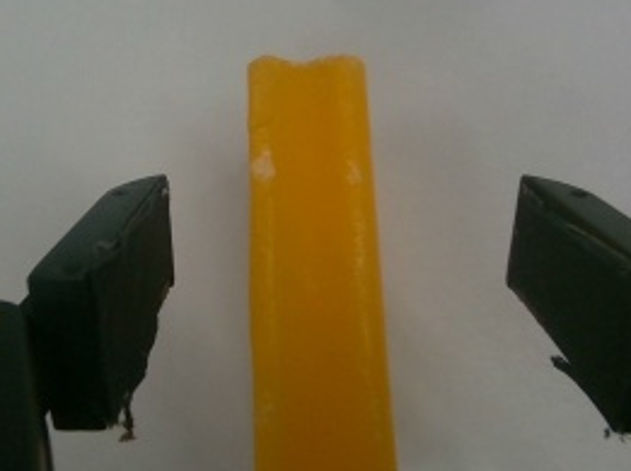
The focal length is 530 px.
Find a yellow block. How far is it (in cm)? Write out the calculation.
Position in the image: (313, 281)
Opposite edges: (251, 265), (379, 261)
Size in the image = sqrt((379 - 251)^2 + (265 - 261)^2) = 128 px
True size ≈ 2.8 cm
Distance = focal length * true size / size in the image = 530 * 2.8 / 128 = 11.6 cm
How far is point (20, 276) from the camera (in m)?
0.18
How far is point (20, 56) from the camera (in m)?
0.20
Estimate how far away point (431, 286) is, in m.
0.17
